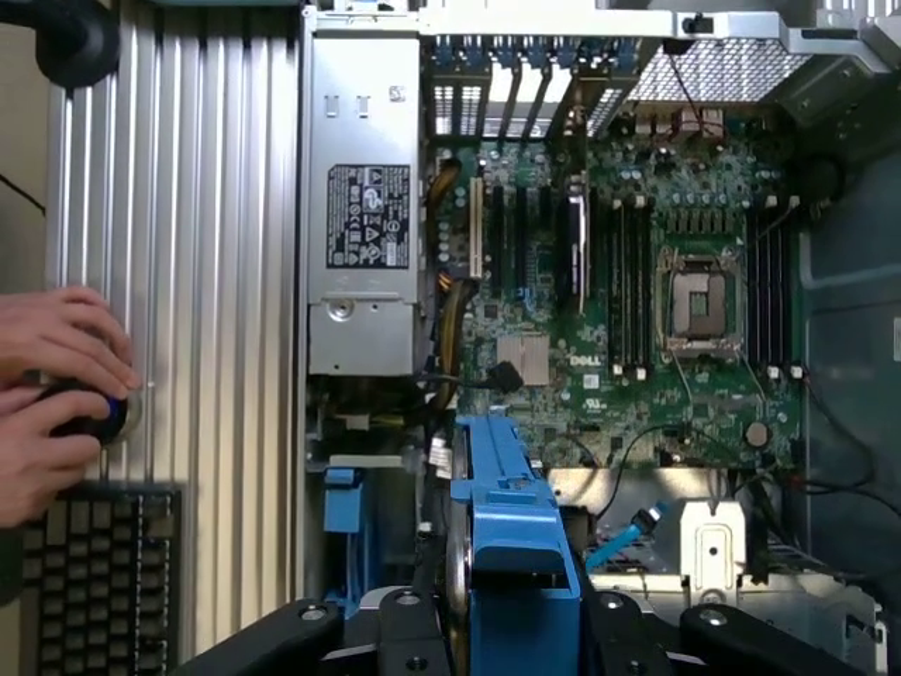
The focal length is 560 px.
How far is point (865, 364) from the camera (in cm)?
41.2
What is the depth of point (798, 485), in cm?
44.4
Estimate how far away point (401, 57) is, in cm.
33.9
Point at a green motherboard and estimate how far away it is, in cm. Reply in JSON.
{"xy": [670, 337], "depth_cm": 48.3}
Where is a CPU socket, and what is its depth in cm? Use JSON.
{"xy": [698, 288], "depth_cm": 48.5}
